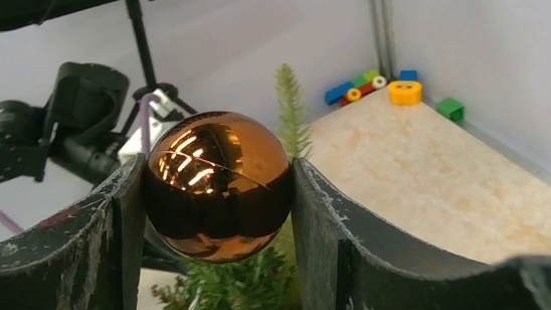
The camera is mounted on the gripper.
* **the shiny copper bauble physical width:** 4.4cm
